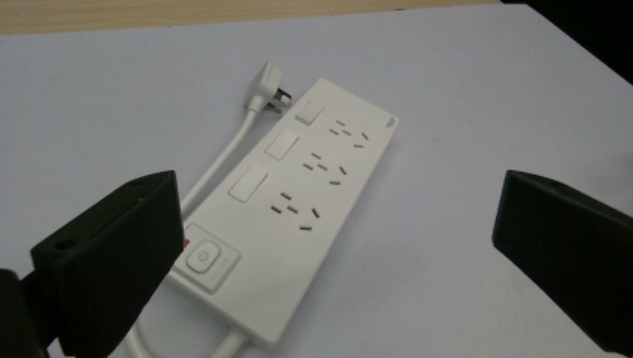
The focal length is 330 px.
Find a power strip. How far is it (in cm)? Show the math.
Position in the image: (299, 209)
Edge pixels: (227, 176), (335, 235)
Size in the image = sqrt((335 - 227)^2 + (235 - 176)^2) = 123 px
Real size ≈ 8.3 cm
Distance from the camera = focal length * real size / size in the image = 330 * 8.3 / 123 = 22.3 cm
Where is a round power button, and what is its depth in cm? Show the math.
Position in the image: (202, 258)
Edge pixels: (192, 270), (213, 245)
Size in the image = sqrt((213 - 192)^2 + (270 - 245)^2) = 33 px
Real size ≈ 1.8 cm
Distance from the camera = focal length * real size / size in the image = 330 * 1.8 / 33 = 18.0 cm
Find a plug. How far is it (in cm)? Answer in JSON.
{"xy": [267, 88], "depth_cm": 27.0}
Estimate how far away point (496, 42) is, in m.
0.462
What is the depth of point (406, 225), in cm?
25.5
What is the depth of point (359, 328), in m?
0.207
